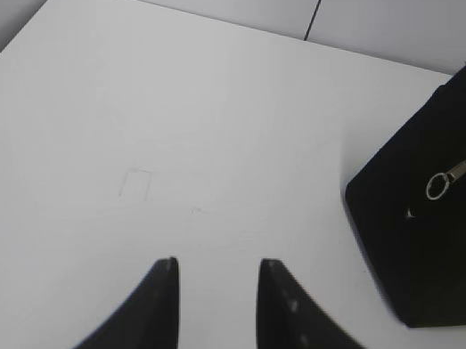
**Distance the end effector must still advance to draw even with the bag seen at (x=433, y=241)?
A) 215 mm
B) 99 mm**
A

**Test item: indicate whether the bag seen at (x=433, y=241) is located left or right of the gripper.
A) left
B) right**
B

